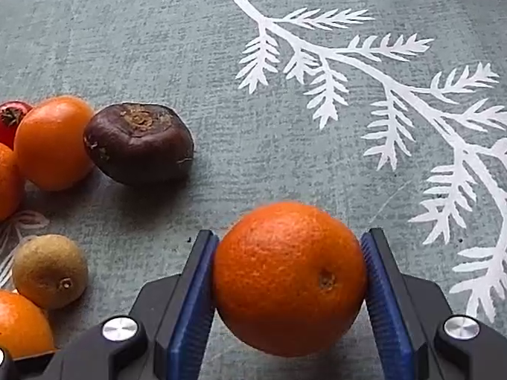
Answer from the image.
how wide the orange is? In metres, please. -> 0.038m.
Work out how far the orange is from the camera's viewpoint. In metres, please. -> 0.097m.
